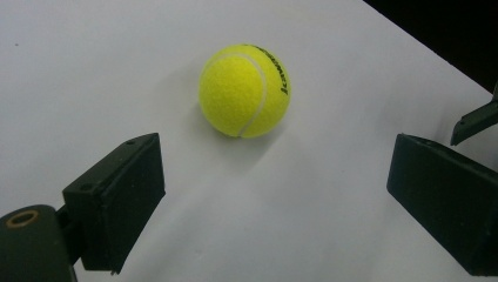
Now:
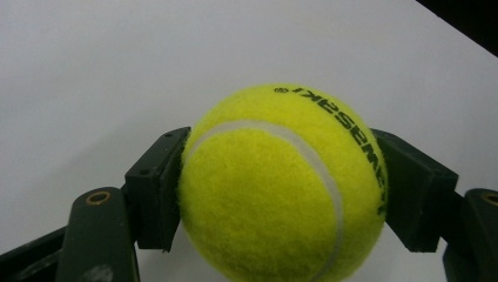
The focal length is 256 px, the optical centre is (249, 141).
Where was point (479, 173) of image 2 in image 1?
[399, 115]
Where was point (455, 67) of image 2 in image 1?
[388, 47]
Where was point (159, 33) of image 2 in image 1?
[176, 12]
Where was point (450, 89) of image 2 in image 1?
[384, 62]
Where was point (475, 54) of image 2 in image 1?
[404, 40]
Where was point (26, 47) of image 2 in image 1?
[91, 17]
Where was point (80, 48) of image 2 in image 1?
[125, 19]
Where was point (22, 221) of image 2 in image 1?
[101, 115]
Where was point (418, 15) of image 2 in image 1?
[364, 11]
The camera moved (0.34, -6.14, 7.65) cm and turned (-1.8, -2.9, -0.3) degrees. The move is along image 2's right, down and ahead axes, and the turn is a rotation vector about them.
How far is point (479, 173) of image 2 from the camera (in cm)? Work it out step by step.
In image 1: (399, 115)
Lens distortion: small
Without the rotation = (399, 115) rotated by (1.8, 2.9, 0.3) degrees = (418, 107)
Shift in y = 107 - 173 = -66 px
Pixels from centre = 107 - 141 = -34 px
Depth = (focal length * move down - pixels from centre * move ahead) / shift = (256 * (-6.14) - (-34) * 7.65) / (-66) = (-1571.84 - (-260.1)) / (-66) = -1311.74 / (-66) = 19.9 cm
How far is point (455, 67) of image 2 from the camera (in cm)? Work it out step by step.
In image 1: (388, 47)
Lens distortion: small
Without the rotation = (388, 47) rotated by (1.8, 2.9, 0.3) degrees = (408, 36)
Shift in x = 408 - 455 = -47 px
Pixels from centre = 408 - 249 = 159 px
Depth = (focal length * move right - pixels from centre * move ahead) / shift = (256 * 0.34 - 159 * 7.65) / (-47) = (87.04 - 1216.35) / (-47) = -1129.31 / (-47) = 24.0 cm
